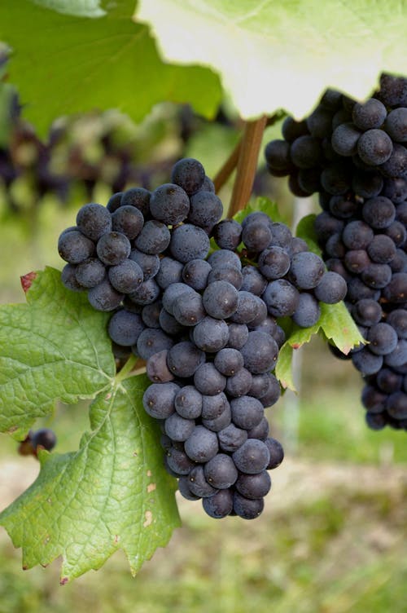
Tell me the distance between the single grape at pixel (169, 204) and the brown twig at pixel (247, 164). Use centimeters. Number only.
9.0
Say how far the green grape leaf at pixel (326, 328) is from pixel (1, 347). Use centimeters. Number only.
13.8
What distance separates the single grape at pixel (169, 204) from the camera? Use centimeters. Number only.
39.9
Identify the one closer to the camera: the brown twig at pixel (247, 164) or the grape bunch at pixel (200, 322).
grape bunch
